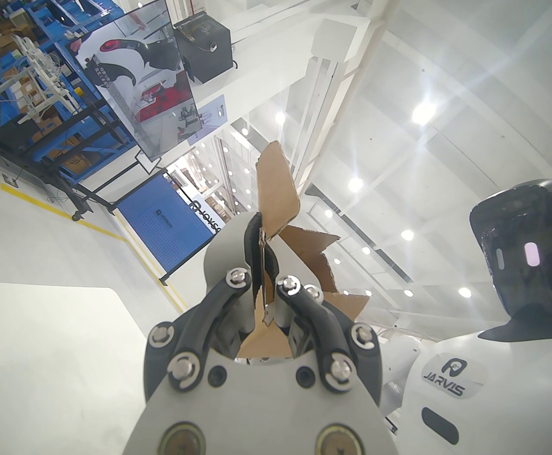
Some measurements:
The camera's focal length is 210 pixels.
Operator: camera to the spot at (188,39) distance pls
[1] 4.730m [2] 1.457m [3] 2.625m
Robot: [3]
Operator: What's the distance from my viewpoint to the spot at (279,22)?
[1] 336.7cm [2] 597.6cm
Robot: [1]
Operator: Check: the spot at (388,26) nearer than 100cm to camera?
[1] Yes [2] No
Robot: [2]
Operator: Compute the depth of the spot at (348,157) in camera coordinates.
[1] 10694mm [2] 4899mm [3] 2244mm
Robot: [2]
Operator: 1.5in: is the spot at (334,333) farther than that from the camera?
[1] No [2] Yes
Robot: [2]
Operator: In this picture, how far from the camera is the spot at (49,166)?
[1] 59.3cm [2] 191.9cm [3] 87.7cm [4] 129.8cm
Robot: [2]
